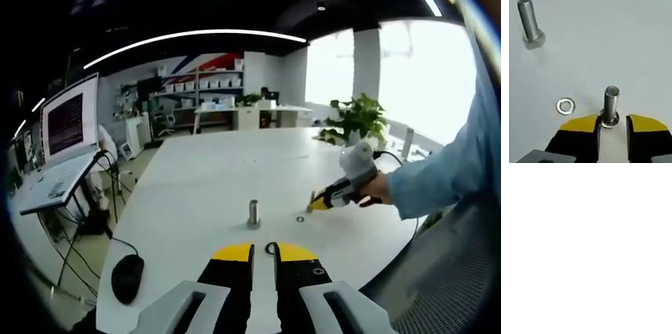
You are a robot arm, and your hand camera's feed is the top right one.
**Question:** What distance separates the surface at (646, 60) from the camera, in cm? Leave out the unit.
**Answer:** 19

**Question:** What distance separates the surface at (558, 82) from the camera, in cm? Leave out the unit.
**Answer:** 18

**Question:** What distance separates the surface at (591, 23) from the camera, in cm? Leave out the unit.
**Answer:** 24

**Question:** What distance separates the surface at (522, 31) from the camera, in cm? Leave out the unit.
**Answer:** 23

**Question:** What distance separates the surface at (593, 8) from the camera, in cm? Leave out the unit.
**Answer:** 26

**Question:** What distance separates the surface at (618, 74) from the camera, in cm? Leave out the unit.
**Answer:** 18

